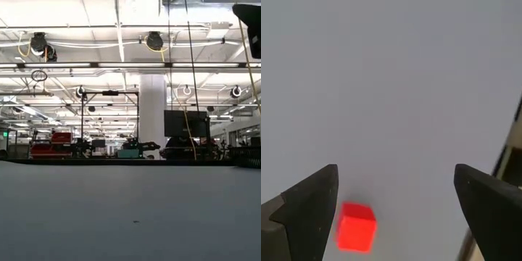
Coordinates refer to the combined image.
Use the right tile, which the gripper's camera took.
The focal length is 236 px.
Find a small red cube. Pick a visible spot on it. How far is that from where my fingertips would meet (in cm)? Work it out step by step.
Where the fingertips would meet: pixel (396, 173), depth ≈ 11.0 cm
Small red cube: pixel (356, 226), depth ≈ 19.7 cm
Forward = object depth - fingertip depth = 19.7 - 11.0 = 8.7 cm
Right of the fingertips ≈ -2.5 cm
Down from the fingertips ≈ 6.0 cm
Total distance = sqrt(forward^2 + right^2 + down^2) = sqrt(8.7^2 + (-2.5)^2 + 6.0^2) = 10.9 cm
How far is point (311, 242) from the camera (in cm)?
7.4
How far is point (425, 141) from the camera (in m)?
0.215
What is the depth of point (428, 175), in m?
0.221
